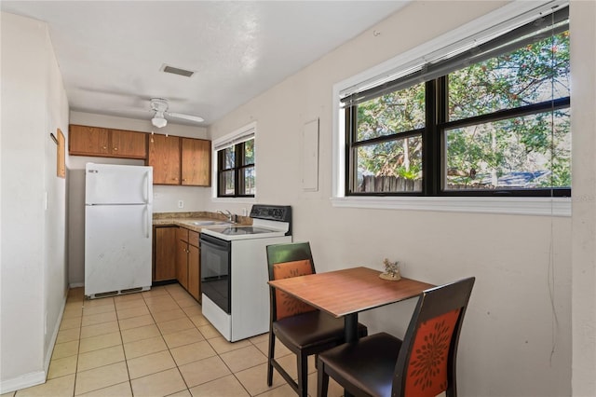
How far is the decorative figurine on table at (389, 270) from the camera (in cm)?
193.5
